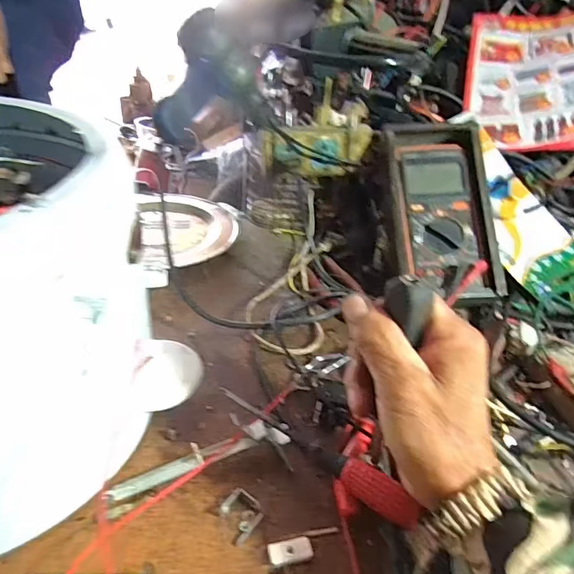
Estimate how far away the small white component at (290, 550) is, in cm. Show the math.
Opposite edges: (268, 558), (312, 547)
Actual span ≈ 2.9 cm
Span in pixels = √((312 - 268)² + (558 - 547)²) = 45 px
Focal length ≈ 460 px
Depth = focal length × actual span / span in pixels = 460 × 2.9 / 45 = 29.6 cm
